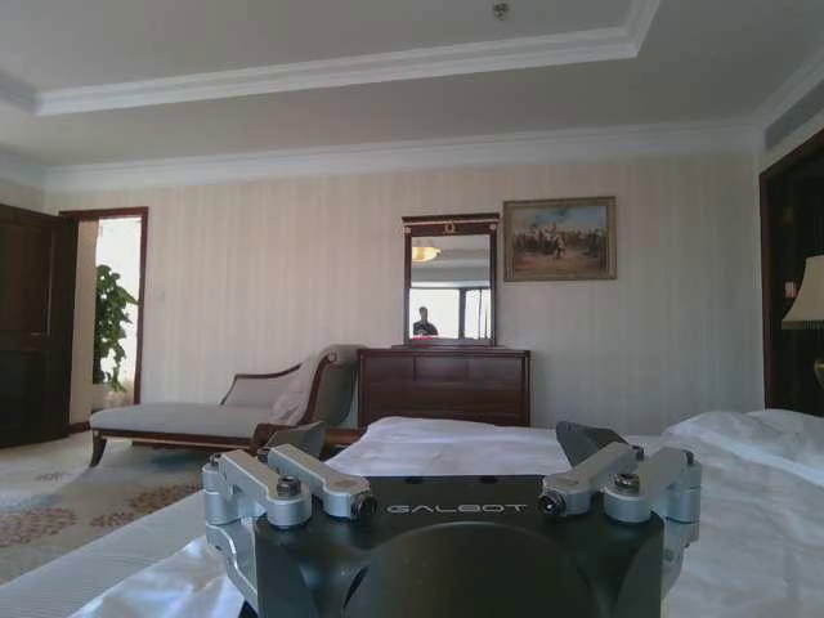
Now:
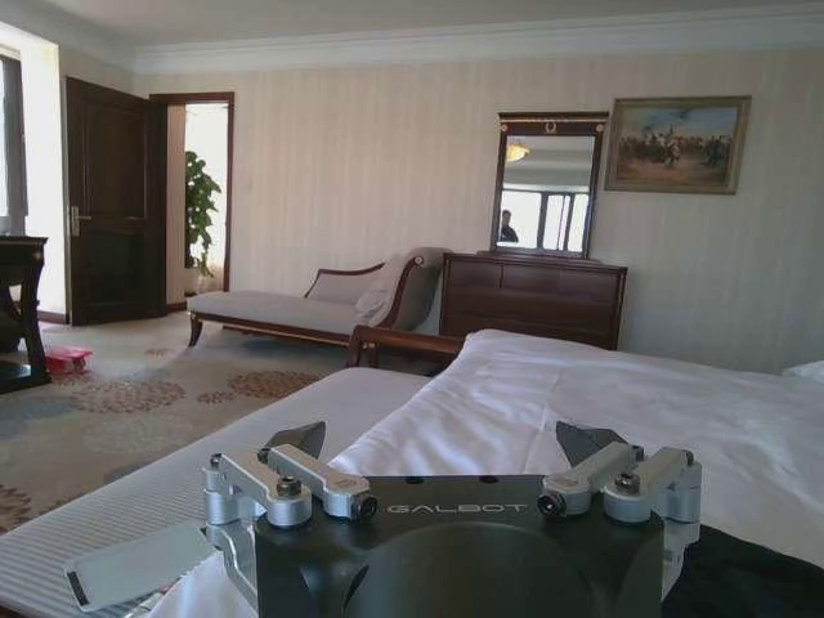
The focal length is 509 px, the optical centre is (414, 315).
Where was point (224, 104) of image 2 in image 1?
[137, 219]
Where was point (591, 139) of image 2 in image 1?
[487, 237]
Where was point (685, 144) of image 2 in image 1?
[568, 238]
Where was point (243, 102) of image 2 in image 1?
[157, 216]
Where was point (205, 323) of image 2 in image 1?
[109, 440]
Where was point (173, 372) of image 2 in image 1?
[66, 497]
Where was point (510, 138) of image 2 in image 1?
[414, 239]
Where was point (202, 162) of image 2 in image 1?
[116, 275]
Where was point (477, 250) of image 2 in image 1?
[391, 344]
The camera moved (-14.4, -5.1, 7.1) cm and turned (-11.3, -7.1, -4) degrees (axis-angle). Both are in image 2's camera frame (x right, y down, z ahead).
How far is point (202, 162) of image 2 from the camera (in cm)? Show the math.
Match in image 1: (116, 275)
Lens distortion: small
Corrected for the turn = (116, 275) rotated by (11.3, 7.1, 4) degrees = (193, 158)
Shift in x = 193 − 202 = -9 px, too small to triangulate
Depth ≈ 475.2 cm
